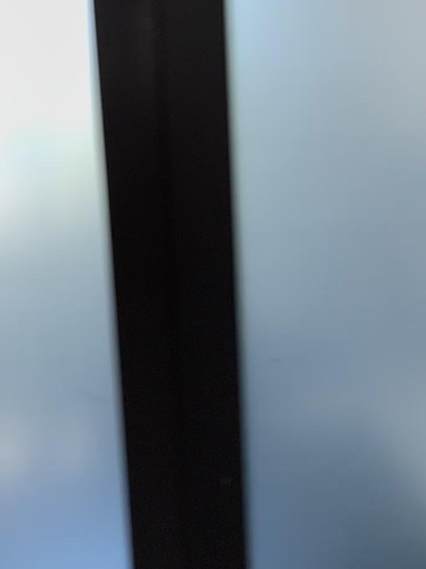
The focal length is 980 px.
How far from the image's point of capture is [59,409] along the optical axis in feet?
4.06

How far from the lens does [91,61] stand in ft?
3.80

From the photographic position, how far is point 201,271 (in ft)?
3.87

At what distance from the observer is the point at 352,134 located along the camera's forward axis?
1.18 metres

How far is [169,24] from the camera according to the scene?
1.13m

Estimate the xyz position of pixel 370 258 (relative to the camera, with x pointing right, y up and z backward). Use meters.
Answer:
(0.20, 0.03, -1.21)

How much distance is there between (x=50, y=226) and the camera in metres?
1.19

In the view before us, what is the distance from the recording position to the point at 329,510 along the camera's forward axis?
1264mm

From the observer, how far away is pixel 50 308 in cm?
121

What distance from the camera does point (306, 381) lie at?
1232 millimetres
